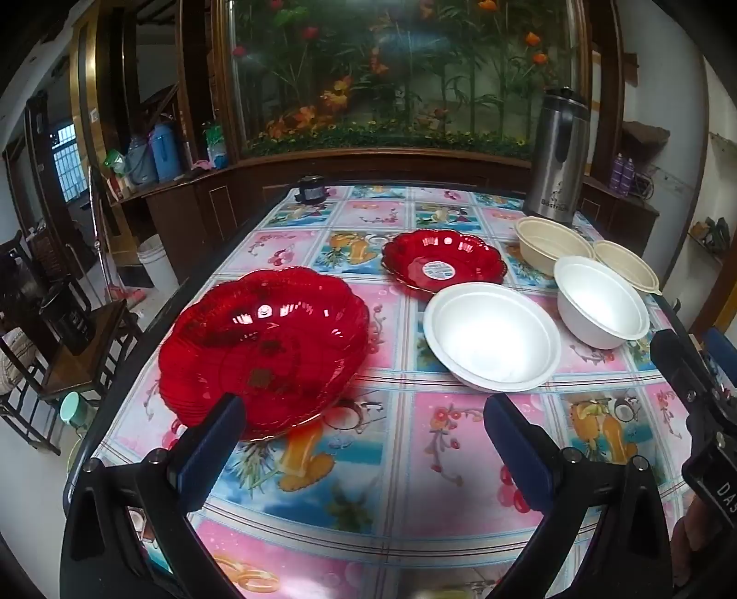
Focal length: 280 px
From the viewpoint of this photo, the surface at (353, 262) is 0.39 meters away.
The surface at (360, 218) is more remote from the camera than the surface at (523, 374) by 0.28 meters.
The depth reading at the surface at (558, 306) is 0.28 meters.
